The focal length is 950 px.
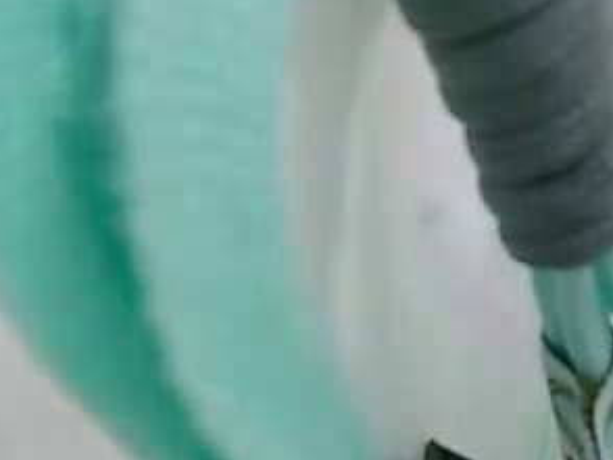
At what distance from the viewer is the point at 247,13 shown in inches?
4.58

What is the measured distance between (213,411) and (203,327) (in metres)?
0.011

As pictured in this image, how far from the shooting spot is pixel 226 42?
11.5 centimetres

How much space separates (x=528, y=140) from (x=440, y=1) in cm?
2.4

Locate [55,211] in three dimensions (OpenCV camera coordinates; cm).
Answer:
(-2.9, -0.2, 11.5)

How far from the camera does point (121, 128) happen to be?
11.1 cm

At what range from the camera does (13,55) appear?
0.112 meters

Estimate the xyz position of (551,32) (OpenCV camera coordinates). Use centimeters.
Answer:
(3.3, -2.7, 12.5)

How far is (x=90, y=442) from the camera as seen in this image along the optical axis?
24.3 cm

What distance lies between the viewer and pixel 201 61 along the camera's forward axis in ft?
0.372

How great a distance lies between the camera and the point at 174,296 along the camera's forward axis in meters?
0.117

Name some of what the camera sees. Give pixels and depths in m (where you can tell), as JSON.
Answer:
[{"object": "grey band", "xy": [528, 92]}, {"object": "pouch", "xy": [180, 175], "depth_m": 0.114}]

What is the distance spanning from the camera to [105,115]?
112mm
